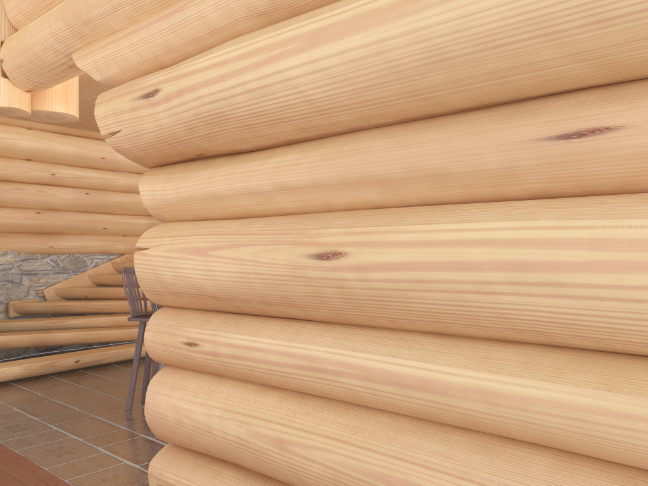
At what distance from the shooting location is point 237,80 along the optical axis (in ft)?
7.73

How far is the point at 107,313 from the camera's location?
348 inches

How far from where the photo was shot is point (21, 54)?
408 centimetres

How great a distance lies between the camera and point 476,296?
1688mm

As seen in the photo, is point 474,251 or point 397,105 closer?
point 474,251

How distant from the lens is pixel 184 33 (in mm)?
2824

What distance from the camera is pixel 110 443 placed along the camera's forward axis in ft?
14.0

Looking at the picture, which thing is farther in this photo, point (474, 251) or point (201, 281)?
point (201, 281)

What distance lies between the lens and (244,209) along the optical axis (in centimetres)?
261

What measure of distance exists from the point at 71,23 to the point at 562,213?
328cm

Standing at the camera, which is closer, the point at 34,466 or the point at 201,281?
the point at 201,281

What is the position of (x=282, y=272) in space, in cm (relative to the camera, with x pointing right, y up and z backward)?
(-16, -12, -221)

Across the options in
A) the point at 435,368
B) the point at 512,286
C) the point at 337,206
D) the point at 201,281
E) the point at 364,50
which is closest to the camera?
the point at 512,286

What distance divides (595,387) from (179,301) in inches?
77.8

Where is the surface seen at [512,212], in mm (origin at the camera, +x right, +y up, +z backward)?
(565, 92, -1683)

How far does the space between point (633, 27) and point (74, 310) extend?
25.8 feet

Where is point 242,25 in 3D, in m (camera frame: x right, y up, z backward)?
(-0.38, 1.01, -2.60)

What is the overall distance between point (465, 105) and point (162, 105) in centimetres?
155

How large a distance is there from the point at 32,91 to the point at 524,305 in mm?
4329

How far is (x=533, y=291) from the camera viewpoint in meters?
1.57

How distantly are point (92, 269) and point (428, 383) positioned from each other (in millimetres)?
7823

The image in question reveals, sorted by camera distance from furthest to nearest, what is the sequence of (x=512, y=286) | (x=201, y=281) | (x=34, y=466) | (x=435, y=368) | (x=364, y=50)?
(x=34, y=466)
(x=201, y=281)
(x=364, y=50)
(x=435, y=368)
(x=512, y=286)

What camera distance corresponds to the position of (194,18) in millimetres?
2737
